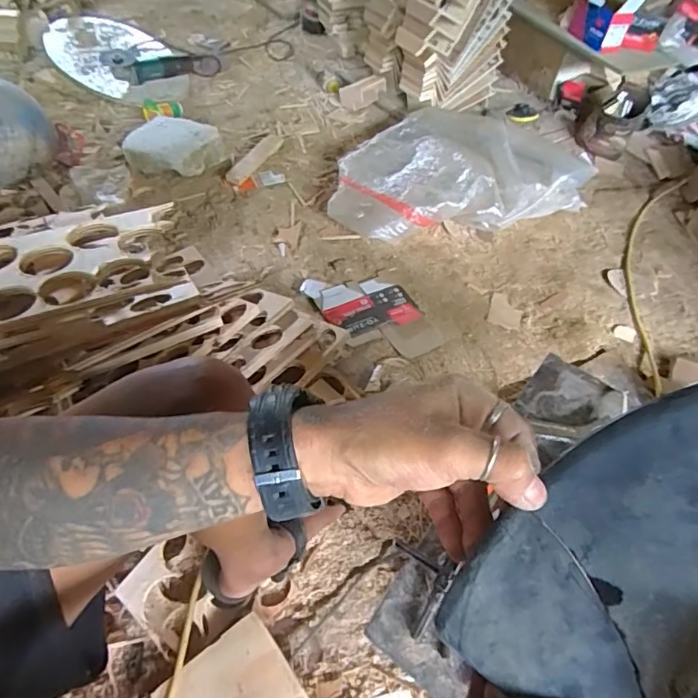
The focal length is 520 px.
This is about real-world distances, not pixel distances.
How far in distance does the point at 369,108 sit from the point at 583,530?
1.705 m

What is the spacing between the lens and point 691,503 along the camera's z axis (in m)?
0.229

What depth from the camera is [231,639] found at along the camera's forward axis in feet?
2.324

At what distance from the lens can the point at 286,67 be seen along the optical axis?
197.6cm

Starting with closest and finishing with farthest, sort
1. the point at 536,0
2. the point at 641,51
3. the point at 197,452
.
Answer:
the point at 197,452
the point at 641,51
the point at 536,0

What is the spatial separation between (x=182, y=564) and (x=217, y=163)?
108.4 cm

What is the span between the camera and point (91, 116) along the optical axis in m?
1.665

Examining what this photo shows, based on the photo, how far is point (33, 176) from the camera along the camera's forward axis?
1.395 metres

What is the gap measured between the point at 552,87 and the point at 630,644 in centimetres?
193.4

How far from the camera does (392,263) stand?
4.128 ft

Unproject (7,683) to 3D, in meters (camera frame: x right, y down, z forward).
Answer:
(-0.247, 0.241, 0.376)

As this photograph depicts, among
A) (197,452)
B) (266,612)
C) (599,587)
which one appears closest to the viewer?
(599,587)

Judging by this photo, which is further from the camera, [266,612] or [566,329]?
[566,329]

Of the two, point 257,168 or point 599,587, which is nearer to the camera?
point 599,587

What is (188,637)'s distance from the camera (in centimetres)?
72.1

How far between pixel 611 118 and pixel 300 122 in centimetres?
96.3

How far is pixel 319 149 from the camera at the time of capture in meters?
1.541

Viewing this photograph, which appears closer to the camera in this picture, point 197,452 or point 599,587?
point 599,587

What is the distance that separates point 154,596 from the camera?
75.6 centimetres

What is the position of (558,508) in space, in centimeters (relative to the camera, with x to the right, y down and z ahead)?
(9.9, 7.5, 24.6)

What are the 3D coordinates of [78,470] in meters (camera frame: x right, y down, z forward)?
(-0.140, 0.063, 0.271)

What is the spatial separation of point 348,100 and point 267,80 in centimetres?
38.2

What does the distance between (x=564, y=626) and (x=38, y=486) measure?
0.868 ft
